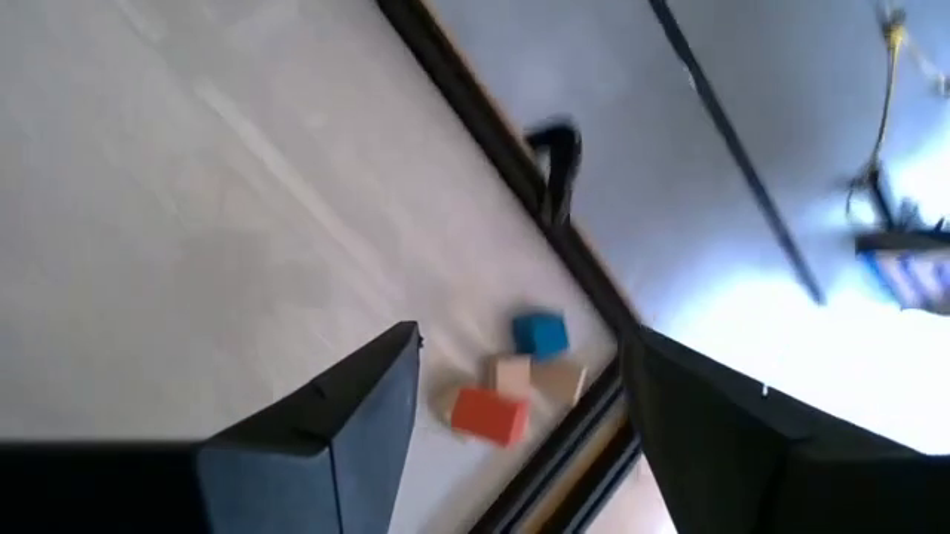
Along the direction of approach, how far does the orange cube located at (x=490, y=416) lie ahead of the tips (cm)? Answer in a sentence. Looking down the gripper's axis, the fingertips are behind the orange cube located at (x=490, y=416) by 18.7 centimeters.
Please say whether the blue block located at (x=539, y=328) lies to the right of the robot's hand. Yep.
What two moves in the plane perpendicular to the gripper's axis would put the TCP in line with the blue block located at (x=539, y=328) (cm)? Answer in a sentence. The sideways and vertical offset from the gripper's axis to the blue block located at (x=539, y=328) is 4.1 centimeters to the right and 12.1 centimeters down.
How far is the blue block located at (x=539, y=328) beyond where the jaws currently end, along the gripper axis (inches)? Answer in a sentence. Along the tool axis, the blue block located at (x=539, y=328) sits beyond the tool tip by 9.5 inches.
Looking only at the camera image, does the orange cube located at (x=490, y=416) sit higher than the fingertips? Nope.
